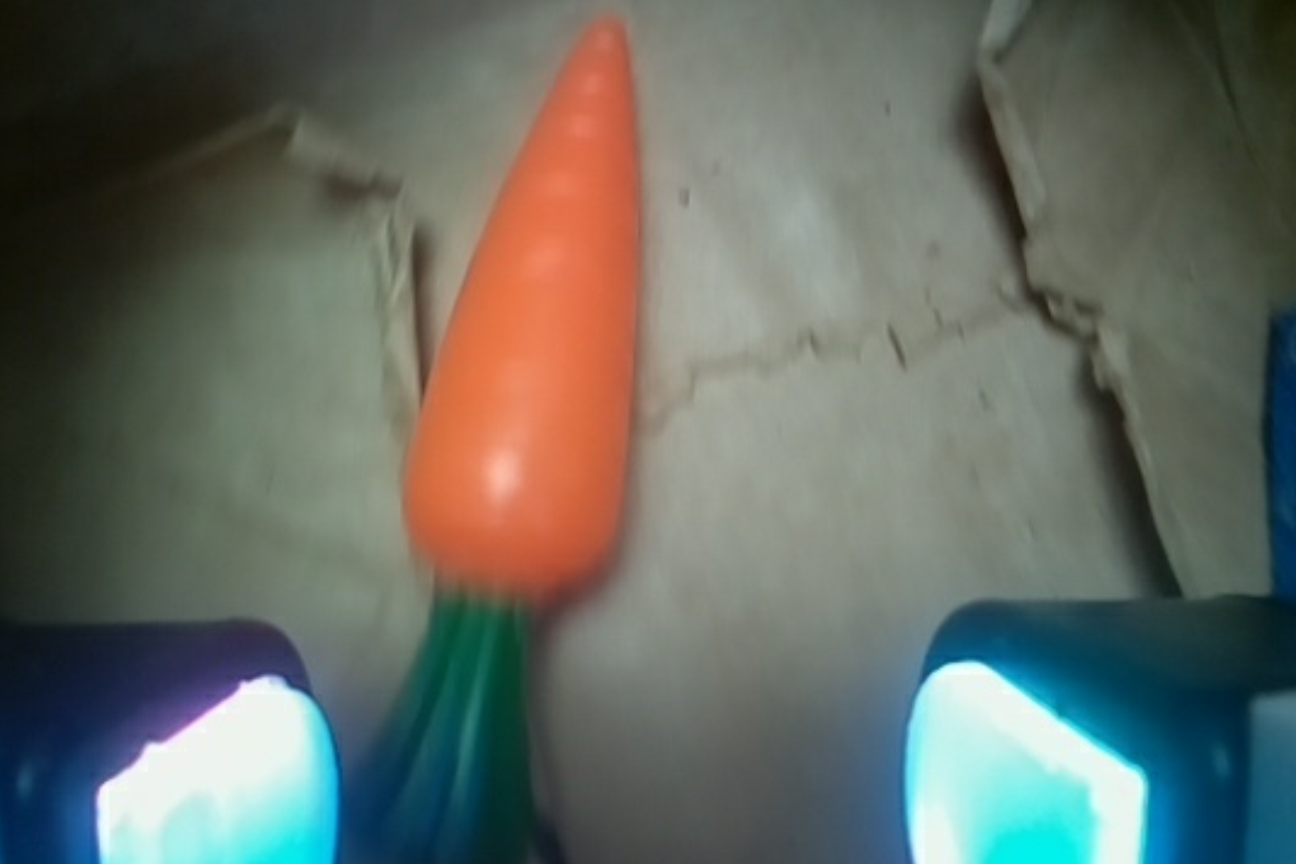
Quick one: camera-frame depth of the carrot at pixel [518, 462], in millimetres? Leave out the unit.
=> 100
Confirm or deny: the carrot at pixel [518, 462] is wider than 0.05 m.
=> no
